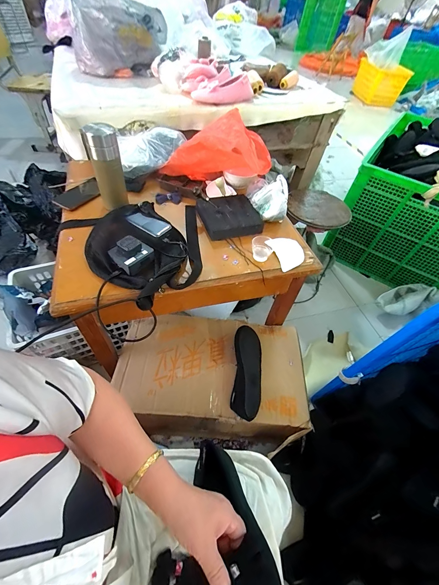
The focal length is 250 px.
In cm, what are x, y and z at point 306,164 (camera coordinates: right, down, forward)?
(40.5, -59.7, 122.4)

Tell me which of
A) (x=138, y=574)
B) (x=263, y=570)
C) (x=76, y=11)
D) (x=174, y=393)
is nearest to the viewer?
(x=263, y=570)

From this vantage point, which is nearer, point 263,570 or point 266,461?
point 263,570

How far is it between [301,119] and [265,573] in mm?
1282

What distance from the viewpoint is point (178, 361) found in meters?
0.74

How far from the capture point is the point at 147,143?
807 mm

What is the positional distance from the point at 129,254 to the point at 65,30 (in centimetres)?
130.1

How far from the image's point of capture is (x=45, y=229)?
4.440 ft

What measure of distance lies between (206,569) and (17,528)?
0.23 meters

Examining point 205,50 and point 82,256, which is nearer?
point 82,256

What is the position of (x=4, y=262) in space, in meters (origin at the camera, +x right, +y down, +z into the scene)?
(-0.980, -0.136, 1.144)

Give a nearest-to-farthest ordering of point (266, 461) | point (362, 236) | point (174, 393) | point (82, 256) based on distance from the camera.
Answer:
point (266, 461) → point (82, 256) → point (174, 393) → point (362, 236)

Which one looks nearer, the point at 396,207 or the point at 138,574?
the point at 138,574

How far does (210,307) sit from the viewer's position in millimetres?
1148

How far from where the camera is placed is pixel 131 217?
61.6 centimetres

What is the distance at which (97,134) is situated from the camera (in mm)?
553

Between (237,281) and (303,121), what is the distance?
2.749ft

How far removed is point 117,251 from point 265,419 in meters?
0.57

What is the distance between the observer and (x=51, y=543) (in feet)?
0.61

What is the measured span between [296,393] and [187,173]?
735mm

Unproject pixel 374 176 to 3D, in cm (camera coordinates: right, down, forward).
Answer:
(70.6, -52.7, 119.2)

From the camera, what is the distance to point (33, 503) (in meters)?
0.18

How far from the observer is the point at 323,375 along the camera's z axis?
41.24 inches
